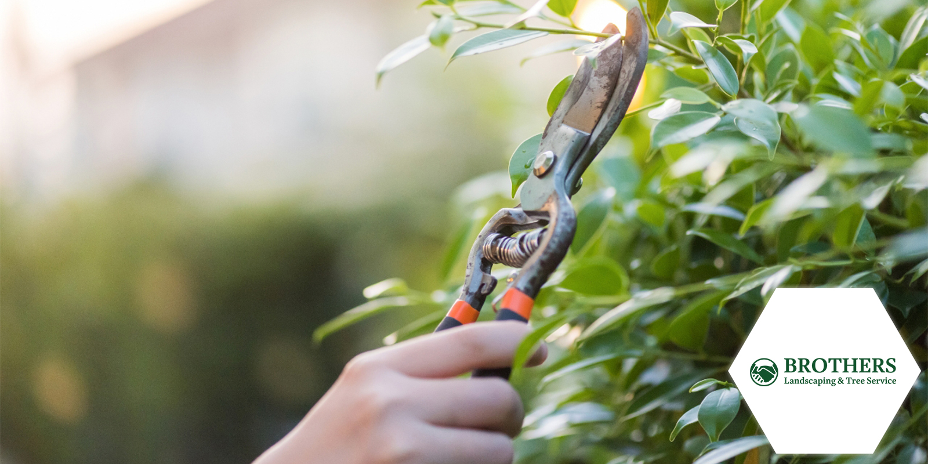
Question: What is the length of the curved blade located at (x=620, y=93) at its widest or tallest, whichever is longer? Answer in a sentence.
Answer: At its longest, the curved blade located at (x=620, y=93) measures roughly 2.7 inches.

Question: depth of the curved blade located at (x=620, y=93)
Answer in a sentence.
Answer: The range from the camera to the curved blade located at (x=620, y=93) is 10.2 inches.

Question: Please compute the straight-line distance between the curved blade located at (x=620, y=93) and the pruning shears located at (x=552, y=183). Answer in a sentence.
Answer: The direct distance between the curved blade located at (x=620, y=93) and the pruning shears located at (x=552, y=183) works out to 1.6 inches.

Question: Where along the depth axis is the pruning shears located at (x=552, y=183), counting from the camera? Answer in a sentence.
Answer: In camera coordinates, the pruning shears located at (x=552, y=183) has a depth of 10.3 inches.

